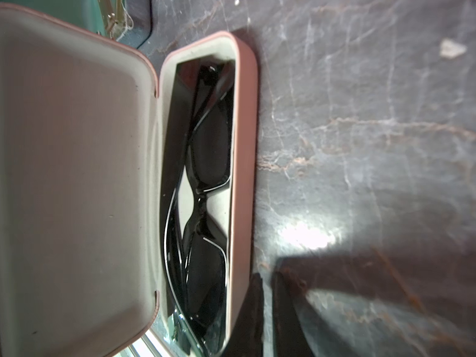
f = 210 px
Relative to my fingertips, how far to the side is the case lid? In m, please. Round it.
Something like 0.10 m to the left.
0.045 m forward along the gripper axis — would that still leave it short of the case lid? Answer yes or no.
no
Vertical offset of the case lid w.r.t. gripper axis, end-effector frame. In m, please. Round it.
I'd say 0.06 m up.
